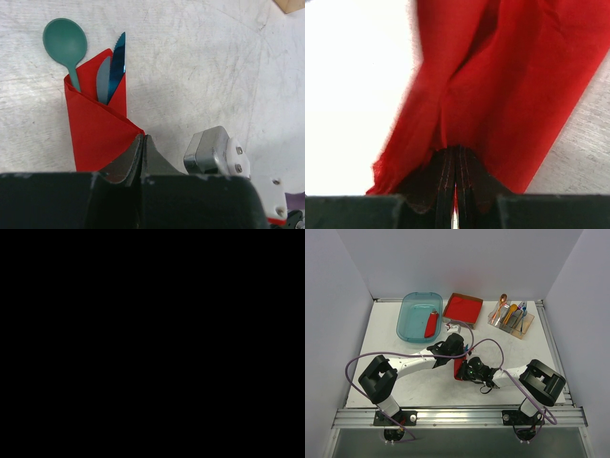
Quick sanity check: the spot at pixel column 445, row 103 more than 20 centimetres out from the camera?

nope

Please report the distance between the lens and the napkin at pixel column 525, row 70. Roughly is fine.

12 centimetres

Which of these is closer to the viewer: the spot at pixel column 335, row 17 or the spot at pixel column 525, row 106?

the spot at pixel column 525, row 106

